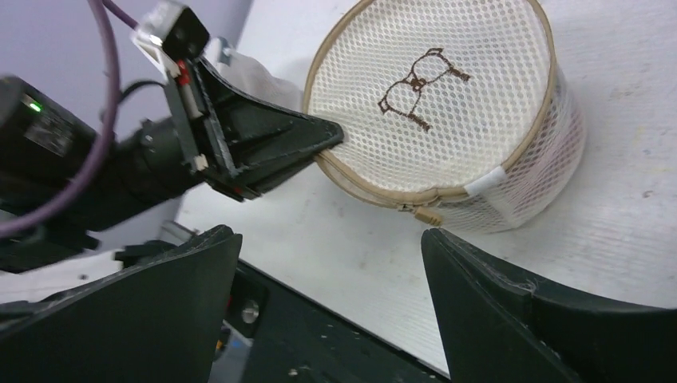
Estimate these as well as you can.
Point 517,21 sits 20.0 cm from the camera.
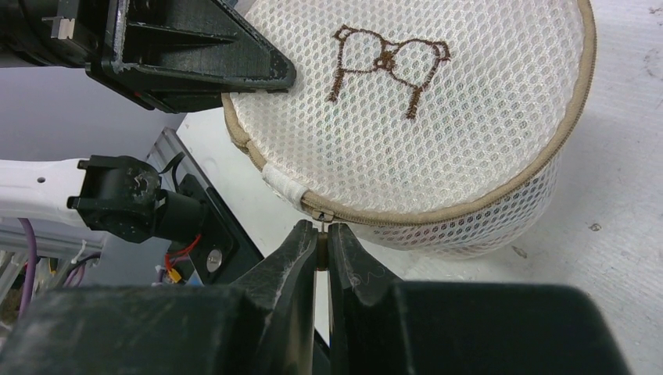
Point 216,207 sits 46.5 cm from the camera.
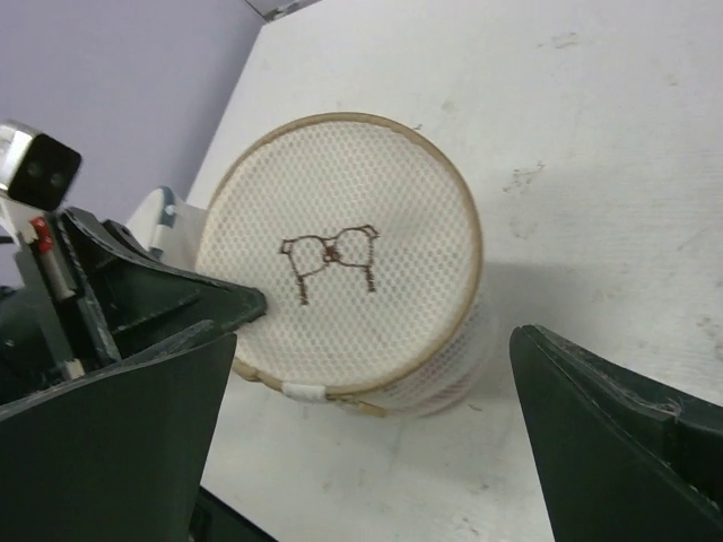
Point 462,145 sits 46.5 cm from the camera.
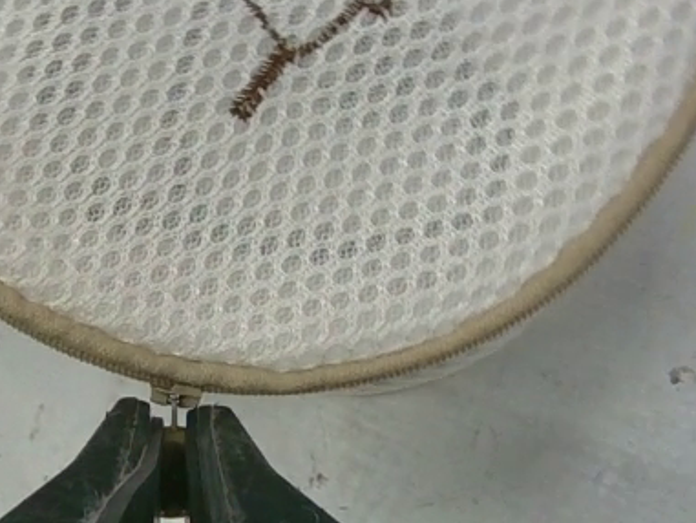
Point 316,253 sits 15.6 cm from the camera.
